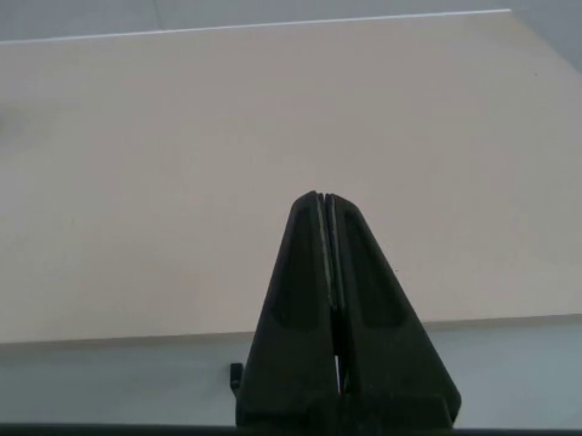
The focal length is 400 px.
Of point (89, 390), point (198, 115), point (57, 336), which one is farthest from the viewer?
point (198, 115)

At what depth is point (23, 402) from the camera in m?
0.457

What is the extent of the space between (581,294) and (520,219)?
0.088 metres

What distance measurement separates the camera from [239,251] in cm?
38.3

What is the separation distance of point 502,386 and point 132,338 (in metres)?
0.399

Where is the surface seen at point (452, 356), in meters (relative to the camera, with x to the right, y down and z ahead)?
(0.155, 0.133, 0.377)

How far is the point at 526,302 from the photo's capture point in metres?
0.328

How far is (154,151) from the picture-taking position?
1.612 ft

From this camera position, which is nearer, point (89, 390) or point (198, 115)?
point (89, 390)

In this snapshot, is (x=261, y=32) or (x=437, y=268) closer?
(x=437, y=268)

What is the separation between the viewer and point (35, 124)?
0.549 meters

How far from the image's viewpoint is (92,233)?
0.409 m

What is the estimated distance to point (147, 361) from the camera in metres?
0.372

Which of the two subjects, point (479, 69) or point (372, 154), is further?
point (479, 69)

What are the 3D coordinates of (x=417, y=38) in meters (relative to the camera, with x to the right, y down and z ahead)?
(0.211, -0.300, 0.654)

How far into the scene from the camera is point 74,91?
0.601m

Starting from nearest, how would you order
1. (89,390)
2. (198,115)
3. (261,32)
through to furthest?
(89,390)
(198,115)
(261,32)

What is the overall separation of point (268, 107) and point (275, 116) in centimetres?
2.6

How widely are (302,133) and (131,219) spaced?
228 millimetres

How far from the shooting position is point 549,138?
466 millimetres

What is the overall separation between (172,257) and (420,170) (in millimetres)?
281

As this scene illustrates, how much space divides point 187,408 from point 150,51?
0.567m

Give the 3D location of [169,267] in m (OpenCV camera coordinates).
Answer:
(-0.115, 0.047, 0.376)
